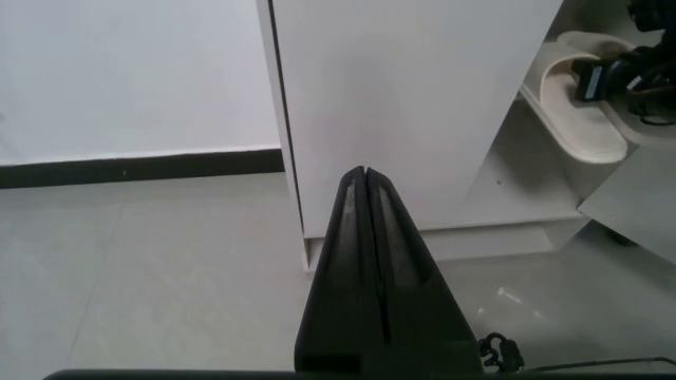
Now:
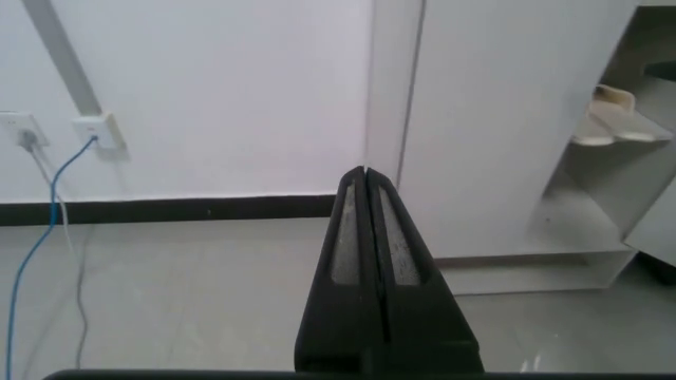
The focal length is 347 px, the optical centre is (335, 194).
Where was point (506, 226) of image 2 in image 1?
[437, 199]
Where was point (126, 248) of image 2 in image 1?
[29, 218]
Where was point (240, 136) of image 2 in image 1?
[130, 87]
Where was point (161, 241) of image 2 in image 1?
[69, 208]
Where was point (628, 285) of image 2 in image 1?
[585, 246]
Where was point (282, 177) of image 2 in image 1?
[196, 133]
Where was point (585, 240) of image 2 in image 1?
[536, 207]
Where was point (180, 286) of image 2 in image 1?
[88, 260]
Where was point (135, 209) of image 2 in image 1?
[32, 173]
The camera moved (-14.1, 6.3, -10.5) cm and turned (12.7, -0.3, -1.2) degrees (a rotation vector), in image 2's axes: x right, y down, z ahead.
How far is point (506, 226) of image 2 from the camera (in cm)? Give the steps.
In image 1: (437, 199)
Lens distortion: small
Corrected for the turn = (437, 199) rotated by (-12.7, 0.3, 1.2) degrees = (441, 280)
Disparity in x = 441 - 506 = -65 px
Pixels from centre = 441 - 335 = 106 px
Depth = (focal length * move right - pixels from centre * move ahead) / disparity = (347 * (-14.1) - 106 * (-10.5)) / (-65) = (-4892.7 - (-1113)) / (-65) = -3779.7 / (-65) = 58.1 cm
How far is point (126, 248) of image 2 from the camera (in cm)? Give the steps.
In image 1: (29, 218)
Lens distortion: small
Corrected for the turn = (29, 218) rotated by (-12.7, 0.3, 1.2) degrees = (19, 291)
Disparity in x = 19 - 126 = -107 px
Pixels from centre = 19 - 335 = -316 px
Depth = (focal length * move right - pixels from centre * move ahead) / disparity = (347 * (-14.1) - (-316) * (-10.5)) / (-107) = (-4892.7 - 3318) / (-107) = -8210.7 / (-107) = 76.7 cm
